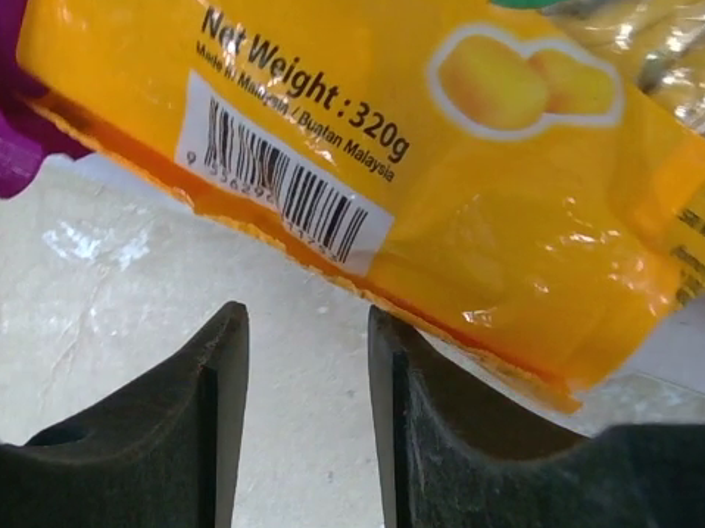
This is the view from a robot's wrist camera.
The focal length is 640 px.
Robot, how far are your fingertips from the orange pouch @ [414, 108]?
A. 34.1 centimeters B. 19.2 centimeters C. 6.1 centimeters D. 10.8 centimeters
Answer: C. 6.1 centimeters
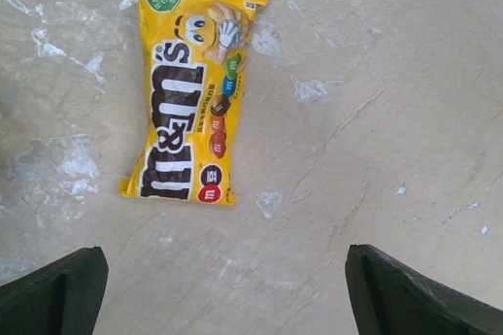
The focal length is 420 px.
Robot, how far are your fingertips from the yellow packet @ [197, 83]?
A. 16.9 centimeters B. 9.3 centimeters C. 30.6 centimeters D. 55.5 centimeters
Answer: B. 9.3 centimeters
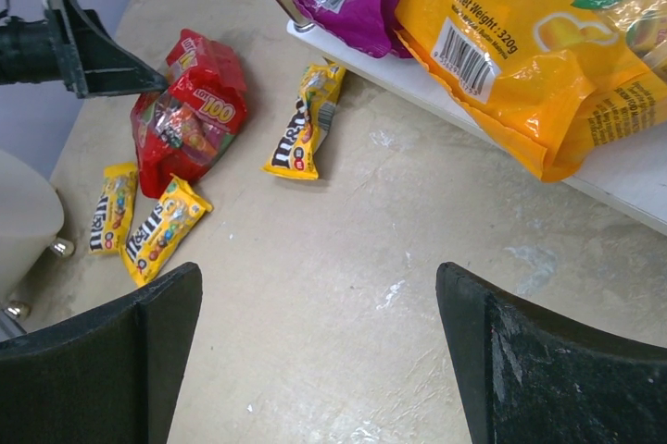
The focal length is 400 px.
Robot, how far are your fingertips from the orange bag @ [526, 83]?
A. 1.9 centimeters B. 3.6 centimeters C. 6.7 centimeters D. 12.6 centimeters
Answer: D. 12.6 centimeters
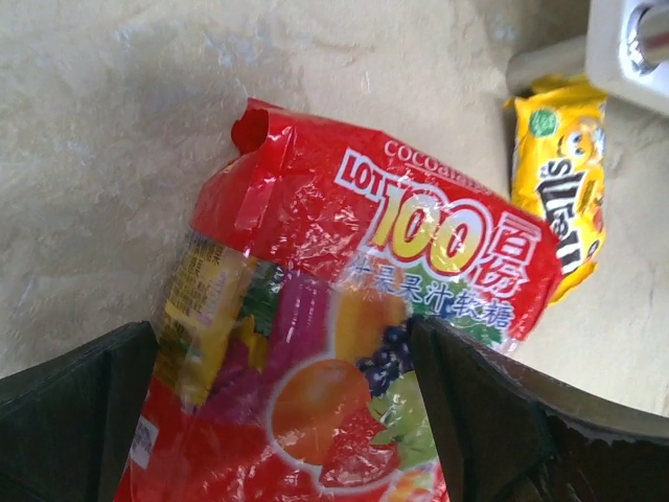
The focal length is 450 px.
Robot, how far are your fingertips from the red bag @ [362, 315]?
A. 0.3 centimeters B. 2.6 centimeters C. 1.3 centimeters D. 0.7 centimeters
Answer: B. 2.6 centimeters
